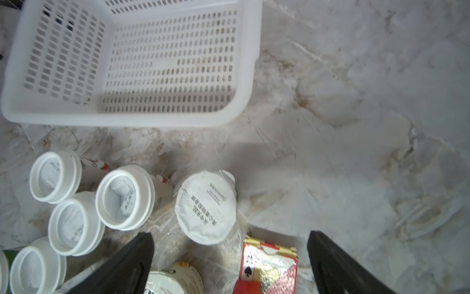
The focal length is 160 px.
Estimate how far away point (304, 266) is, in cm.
20.7
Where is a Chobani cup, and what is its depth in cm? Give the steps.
Pixel: (206, 194)
Endpoints: (175, 209), (236, 207)
Size in the image = sqrt((236 - 175)**2 + (209 - 207)**2) = 61 px
Actual size ~ 6.8 cm
Depth = focal length * actual size / size in the image = 160 * 6.8 / 61 = 17.8 cm
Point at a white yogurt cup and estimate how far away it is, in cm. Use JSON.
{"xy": [76, 228], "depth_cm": 21.3}
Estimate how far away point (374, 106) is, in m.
0.22
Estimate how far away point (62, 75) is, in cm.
27.0
